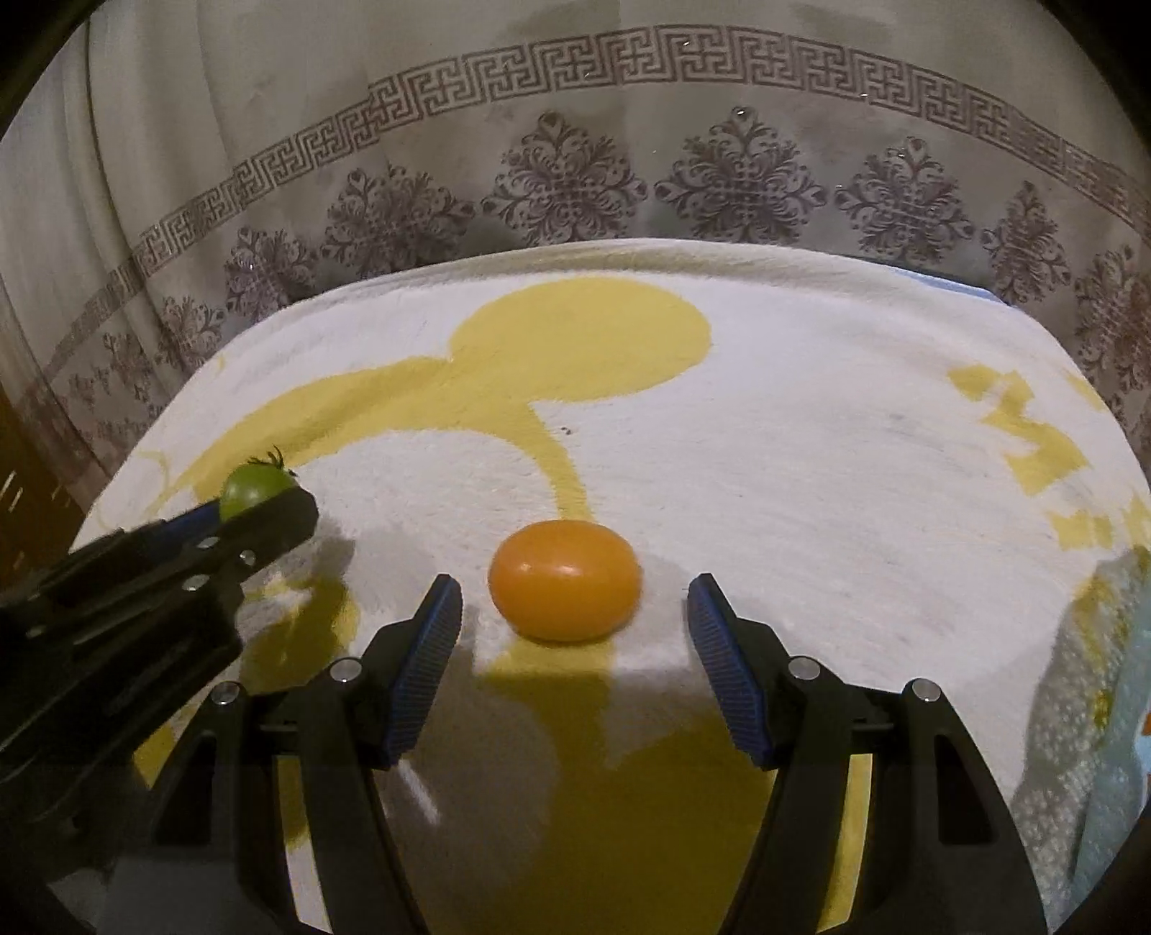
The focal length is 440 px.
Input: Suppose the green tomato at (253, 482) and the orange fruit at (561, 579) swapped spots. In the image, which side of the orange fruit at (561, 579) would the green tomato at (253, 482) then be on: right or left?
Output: right
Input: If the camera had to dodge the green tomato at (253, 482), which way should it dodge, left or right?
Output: right
